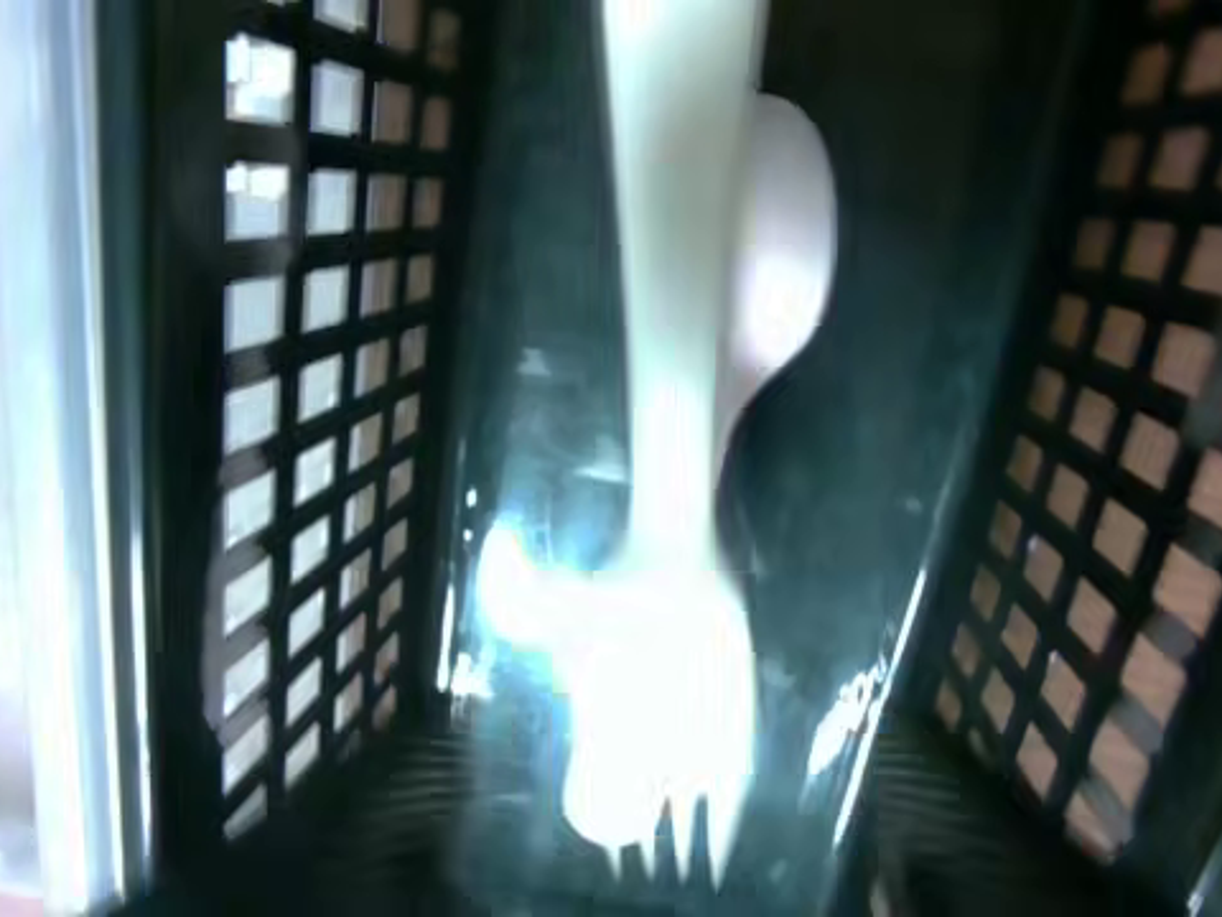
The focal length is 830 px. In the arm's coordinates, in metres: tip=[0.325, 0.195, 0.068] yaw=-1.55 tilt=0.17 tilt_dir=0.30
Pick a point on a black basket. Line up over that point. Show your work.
Black basket: at (1113, 347)
Going straight down, the gripper lands at: (686, 528)
Offset right in the picture ≈ 0.066 m
Offset up in the picture ≈ 0.042 m
Picture right, in the arm's axes = (cos(yaw), sin(yaw)) = (cos(-1.55), sin(-1.55)) = (0.021, -1.000)
Picture up, in the arm's axes = (-sin(yaw), cos(yaw)) = (1.000, 0.021)
Move = offset right × picture right + offset up × picture up = 0.066 × (0.021, -1.000) + 0.042 × (1.000, 0.021) = (0.043, -0.065) m
Goal = tip + move = (0.325, 0.195) + (0.043, -0.065) = (0.368, 0.130) m
Length of the move = √(0.043² + (-0.065)²) = 0.078 m
Lined up before the move (within 0.02 m)? 0.078 ≥ 0.02, so no
